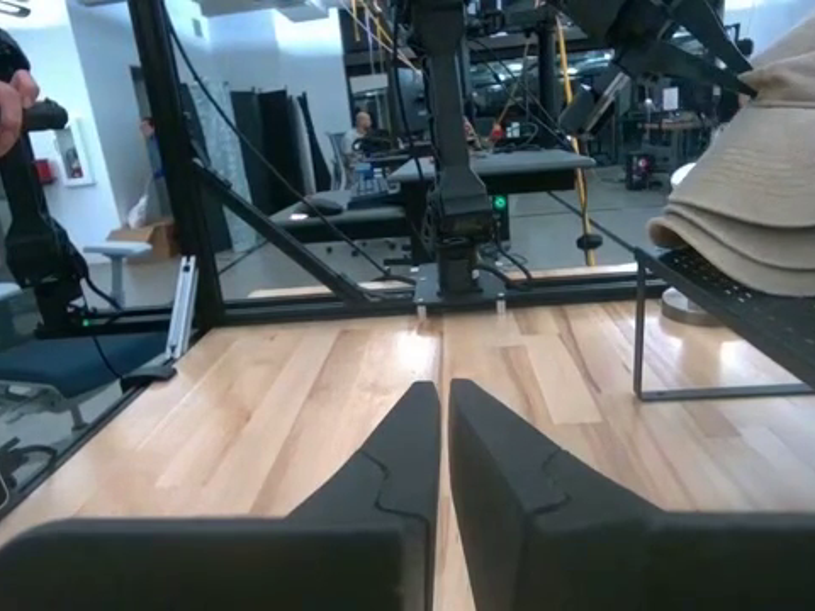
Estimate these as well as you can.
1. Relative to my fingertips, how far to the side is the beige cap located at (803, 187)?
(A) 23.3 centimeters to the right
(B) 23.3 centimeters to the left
(A)
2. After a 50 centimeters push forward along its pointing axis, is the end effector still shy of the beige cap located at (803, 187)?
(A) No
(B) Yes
(A)
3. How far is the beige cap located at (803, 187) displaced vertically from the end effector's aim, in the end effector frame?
1.1 centimeters up
